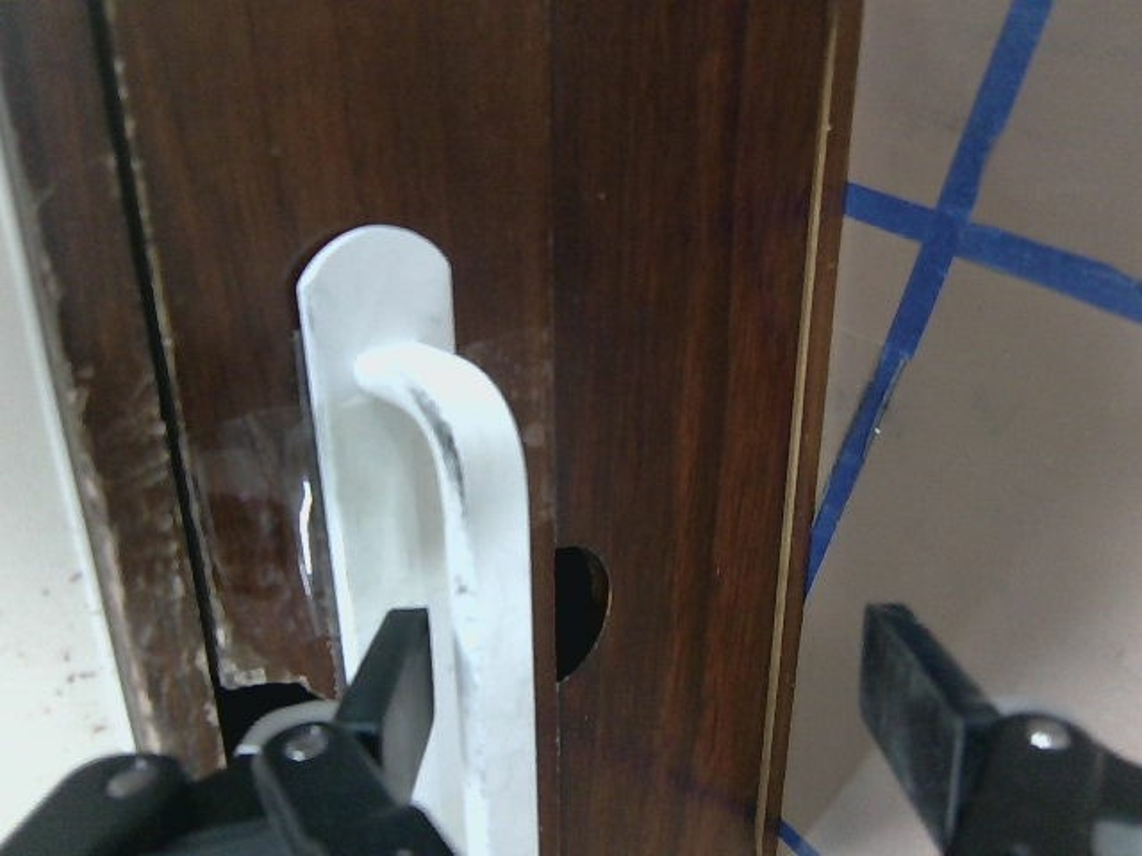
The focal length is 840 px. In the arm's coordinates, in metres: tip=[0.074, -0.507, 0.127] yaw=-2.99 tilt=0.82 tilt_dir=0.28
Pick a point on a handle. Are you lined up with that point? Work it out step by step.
Handle: pixel (446, 537)
Going straight down, the gripper lands at: (954, 464)
Gap right in the picture ≈ -0.009 m
Gap up in the picture ≈ 0.027 m (as if seen from straight overhead; perspective puts the point's pixel below the landing spot)
Picture right, in the arm's axes = (cos(yaw), sin(yaw)) = (cos(-2.99), sin(-2.99)) = (-0.989, -0.151)
Picture up, in the arm's axes = (-sin(yaw), cos(yaw)) = (0.151, -0.989)
Move = gap right × picture right + gap up × picture up = -0.009 × (-0.989, -0.151) + 0.027 × (0.151, -0.989) = (0.013, -0.025) m
Goal = tip + move = (0.074, -0.507) + (0.013, -0.025) = (0.087, -0.532) m
Length of the move = √(0.013² + (-0.025)²) = 0.028 m
Lined up (within 0.02 m)? 0.028 ≥ 0.02, so no
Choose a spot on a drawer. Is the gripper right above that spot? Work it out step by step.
Drawer: pixel (680, 359)
Going straight down, the gripper lands at: (954, 464)
Gap right in the picture ≈ -0.042 m
Gap up in the picture ≈ 0.036 m
Picture right, in the arm's axes = (cos(yaw), sin(yaw)) = (cos(-2.99), sin(-2.99)) = (-0.989, -0.151)
Picture up, in the arm's axes = (-sin(yaw), cos(yaw)) = (0.151, -0.989)
Move = gap right × picture right + gap up × picture up = -0.042 × (-0.989, -0.151) + 0.036 × (0.151, -0.989) = (0.047, -0.029) m
Goal = tip + move = (0.074, -0.507) + (0.047, -0.029) = (0.121, -0.536) m
Length of the move = √(0.047² + (-0.029)²) = 0.055 m
Lined up (within 0.02 m)? 0.055 ≥ 0.02, so no
